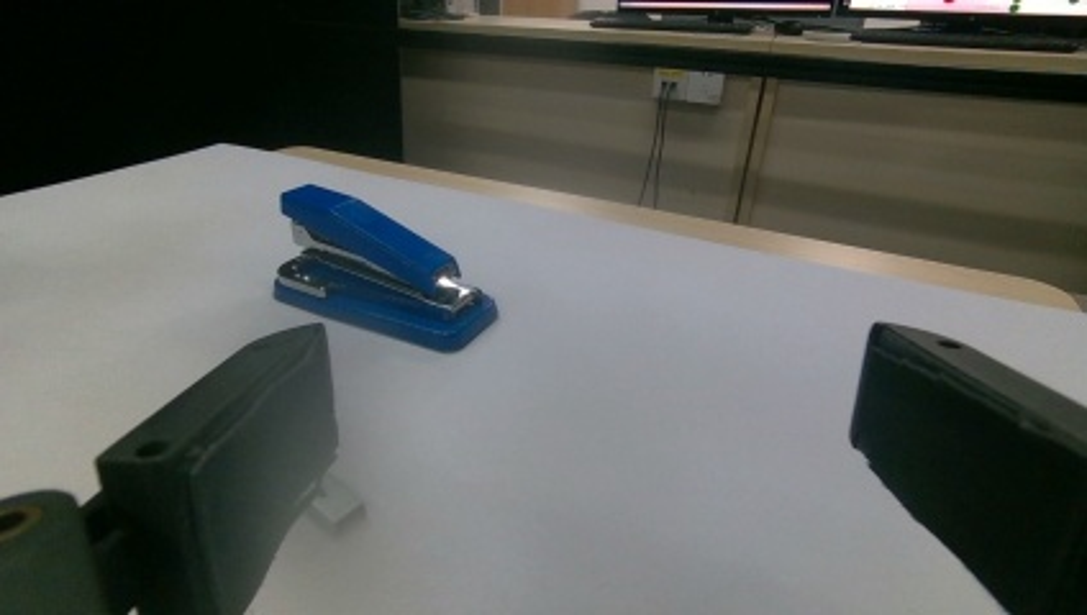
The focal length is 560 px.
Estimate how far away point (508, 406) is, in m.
0.250
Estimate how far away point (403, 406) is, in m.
0.249
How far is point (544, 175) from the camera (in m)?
1.623
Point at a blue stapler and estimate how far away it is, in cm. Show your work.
Pixel: (373, 275)
Endpoints: (367, 326), (399, 223)
Span in pixels = √((399 - 367)² + (326 - 223)²) = 108 px
Physical span ≈ 5.9 cm
Distance from the camera = focal length × physical span / span in pixels = 560 × 5.9 / 108 = 30.6 cm
